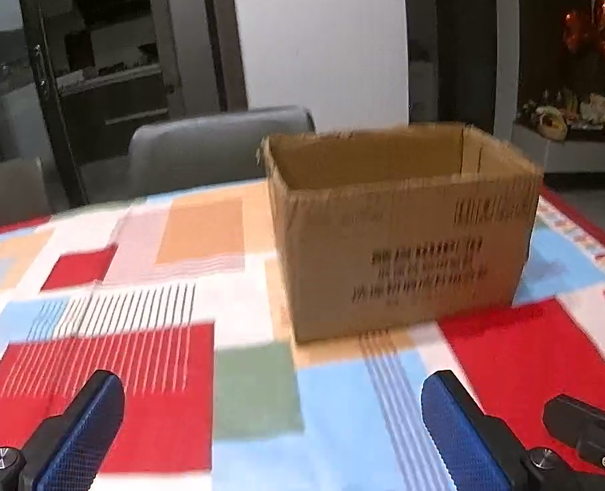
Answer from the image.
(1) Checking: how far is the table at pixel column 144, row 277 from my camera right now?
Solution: 47.7cm.
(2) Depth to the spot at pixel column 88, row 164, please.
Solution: 317.5cm.
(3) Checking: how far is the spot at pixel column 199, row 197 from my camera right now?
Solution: 67.0cm.
